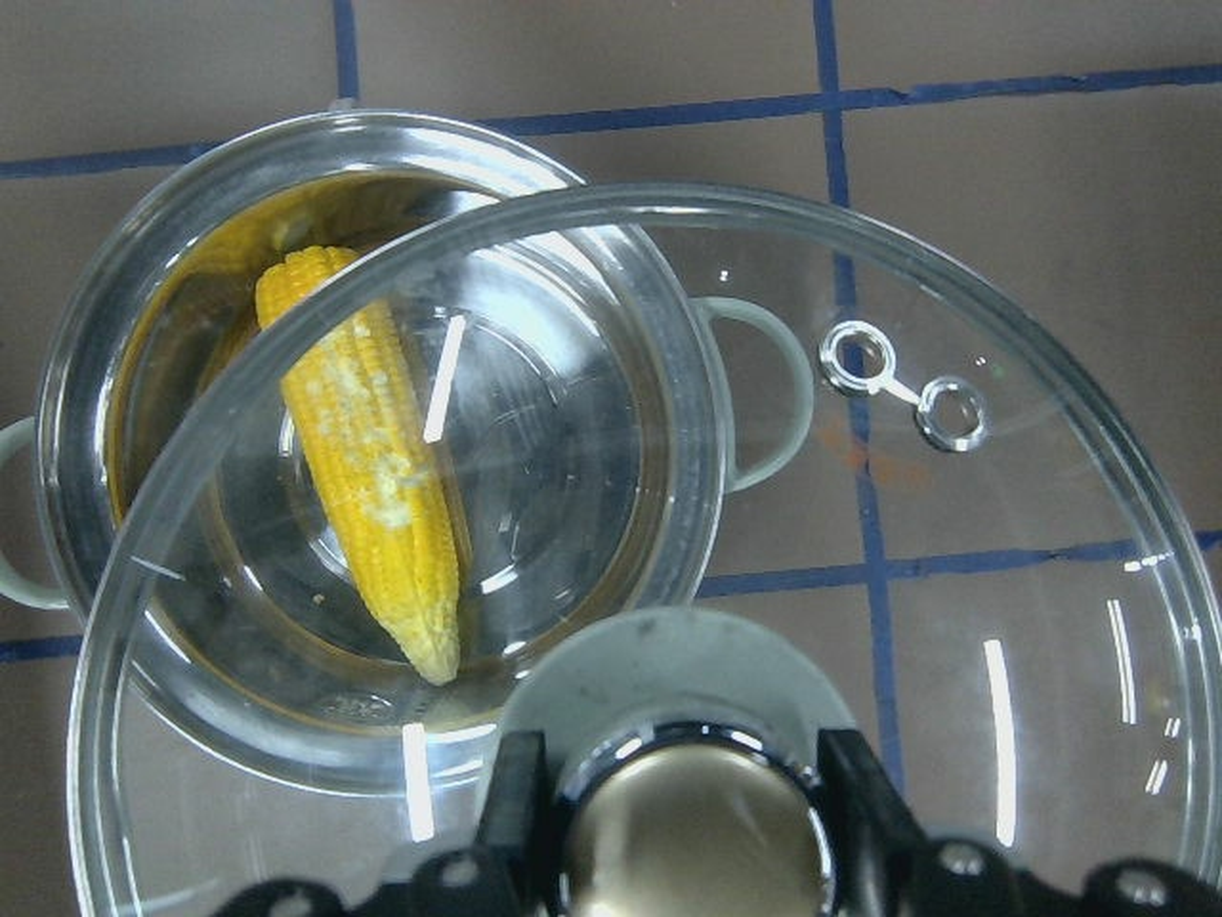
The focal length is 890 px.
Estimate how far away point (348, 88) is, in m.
0.44
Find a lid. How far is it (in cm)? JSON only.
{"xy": [961, 533], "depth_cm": 44.6}
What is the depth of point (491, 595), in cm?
36.6
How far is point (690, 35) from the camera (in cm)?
44.5
